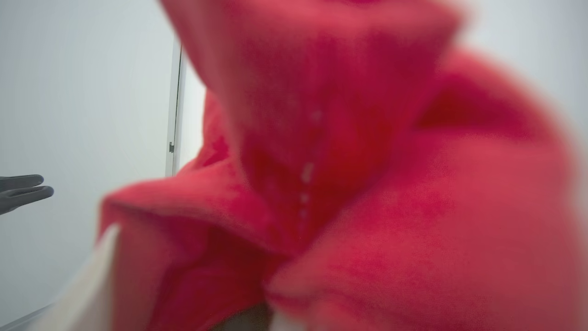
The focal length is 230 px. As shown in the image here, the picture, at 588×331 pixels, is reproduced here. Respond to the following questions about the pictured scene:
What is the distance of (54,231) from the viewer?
1.674ft

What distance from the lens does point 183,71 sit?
0.711 metres

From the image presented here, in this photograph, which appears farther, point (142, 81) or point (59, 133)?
point (142, 81)

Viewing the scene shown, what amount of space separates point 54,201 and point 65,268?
0.184 m

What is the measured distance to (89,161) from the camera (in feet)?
1.814

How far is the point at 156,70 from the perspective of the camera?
2.161 feet

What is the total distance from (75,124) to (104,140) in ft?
0.238

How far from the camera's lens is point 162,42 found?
0.650m

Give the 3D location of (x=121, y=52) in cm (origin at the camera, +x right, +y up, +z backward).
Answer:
(-46.1, 34.5, -56.3)

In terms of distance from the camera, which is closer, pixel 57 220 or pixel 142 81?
pixel 57 220

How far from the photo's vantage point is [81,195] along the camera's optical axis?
1.808ft

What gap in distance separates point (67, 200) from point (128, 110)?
0.925 feet

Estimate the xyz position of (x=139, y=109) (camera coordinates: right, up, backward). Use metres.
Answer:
(-0.457, 0.218, -0.641)

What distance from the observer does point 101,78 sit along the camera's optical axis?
1.781ft

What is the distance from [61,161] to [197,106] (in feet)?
1.229

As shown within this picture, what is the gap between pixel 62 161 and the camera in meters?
0.503

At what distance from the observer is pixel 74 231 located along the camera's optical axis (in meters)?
0.550

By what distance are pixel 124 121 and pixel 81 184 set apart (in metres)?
0.198

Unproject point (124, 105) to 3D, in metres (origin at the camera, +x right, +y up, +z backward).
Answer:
(-0.475, 0.215, -0.601)

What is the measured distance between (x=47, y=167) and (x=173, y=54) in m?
0.469
